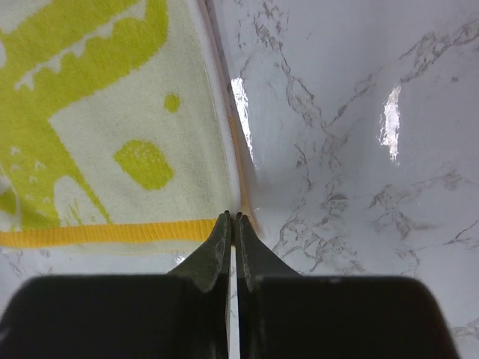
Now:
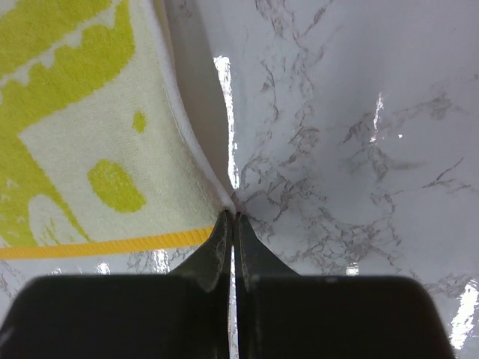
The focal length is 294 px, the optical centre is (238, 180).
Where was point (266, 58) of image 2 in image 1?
[299, 142]
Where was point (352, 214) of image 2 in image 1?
[380, 265]
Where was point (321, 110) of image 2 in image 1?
[348, 182]
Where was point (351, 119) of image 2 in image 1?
[375, 189]
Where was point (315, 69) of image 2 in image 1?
[341, 150]
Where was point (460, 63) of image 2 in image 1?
[466, 147]
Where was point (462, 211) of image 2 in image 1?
out of view
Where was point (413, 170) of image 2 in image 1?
[433, 230]
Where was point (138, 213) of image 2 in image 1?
hidden
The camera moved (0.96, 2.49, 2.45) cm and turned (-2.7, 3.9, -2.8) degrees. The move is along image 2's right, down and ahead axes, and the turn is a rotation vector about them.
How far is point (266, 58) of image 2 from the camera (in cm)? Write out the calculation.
Same point in image 1: (299, 142)
Lens distortion: small
Without the rotation = (299, 142) rotated by (2.7, -3.9, 2.8) degrees = (281, 131)
Parallax in y = 131 − 58 = 73 px
Pixels from centre = 131 − 180 = -49 px
Depth = (focal length × move down − pixels from centre × move ahead) / parallax = (294 × 2.49 − (-49) × 2.45) / 73 = (732.06 − (-120.05)) / 73 = 852.11 / 73 = 11.7 cm
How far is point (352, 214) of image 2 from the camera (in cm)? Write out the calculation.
Same point in image 1: (380, 265)
Lens distortion: small
Without the rotation = (380, 265) rotated by (2.7, -3.9, 2.8) degrees = (351, 254)
Parallax in y = 254 − 214 = 40 px
Pixels from centre = 254 − 180 = 74 px
Depth = (focal length × move down − pixels from centre × move ahead) / parallax = (294 × 2.49 − 74 × 2.45) / 40 = (732.06 − 181.3) / 40 = 550.76 / 40 = 13.8 cm
